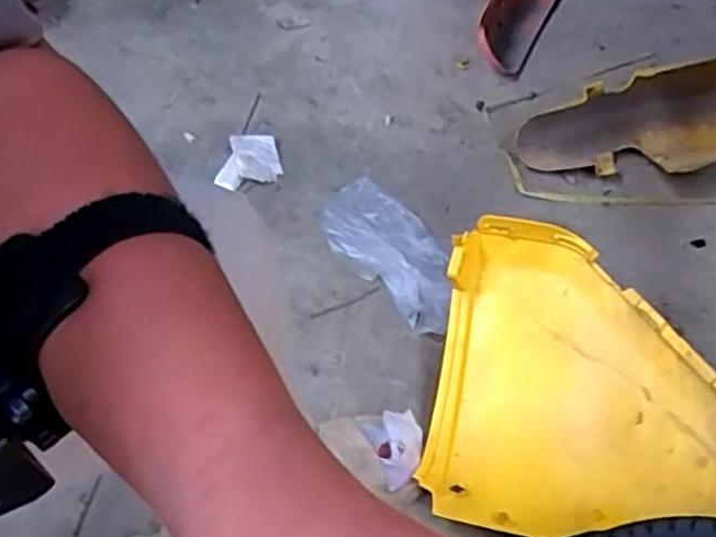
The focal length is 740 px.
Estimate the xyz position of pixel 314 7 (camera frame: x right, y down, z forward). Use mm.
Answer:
(-69, -454, 1335)

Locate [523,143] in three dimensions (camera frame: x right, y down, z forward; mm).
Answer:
(254, -189, 1115)

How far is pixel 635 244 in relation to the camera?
1.021 metres

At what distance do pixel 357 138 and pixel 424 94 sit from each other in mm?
140

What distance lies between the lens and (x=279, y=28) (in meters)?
1.313

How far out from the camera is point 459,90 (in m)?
1.219

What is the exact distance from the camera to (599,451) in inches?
29.45

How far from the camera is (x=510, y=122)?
116.0 cm

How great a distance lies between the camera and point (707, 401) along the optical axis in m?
0.711

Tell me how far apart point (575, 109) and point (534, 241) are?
1.146 ft

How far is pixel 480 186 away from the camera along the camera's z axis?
3.599 ft

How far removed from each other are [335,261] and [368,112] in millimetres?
298

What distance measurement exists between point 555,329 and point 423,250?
0.226m

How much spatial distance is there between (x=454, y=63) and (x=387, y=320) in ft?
1.734

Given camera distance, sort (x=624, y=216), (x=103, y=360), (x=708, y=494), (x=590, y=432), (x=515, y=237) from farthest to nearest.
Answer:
(x=624, y=216) > (x=515, y=237) > (x=590, y=432) > (x=708, y=494) > (x=103, y=360)

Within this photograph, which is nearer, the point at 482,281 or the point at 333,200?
the point at 482,281

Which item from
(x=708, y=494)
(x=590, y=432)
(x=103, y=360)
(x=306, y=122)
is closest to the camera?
(x=103, y=360)

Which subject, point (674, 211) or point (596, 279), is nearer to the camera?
point (596, 279)

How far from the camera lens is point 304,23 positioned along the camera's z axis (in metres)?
1.308

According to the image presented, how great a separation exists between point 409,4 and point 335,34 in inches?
6.89

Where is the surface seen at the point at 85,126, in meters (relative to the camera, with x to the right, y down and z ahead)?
(-0.100, -0.052, 0.291)

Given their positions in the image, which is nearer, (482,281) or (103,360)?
(103,360)

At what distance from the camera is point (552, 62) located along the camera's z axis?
125.8 cm
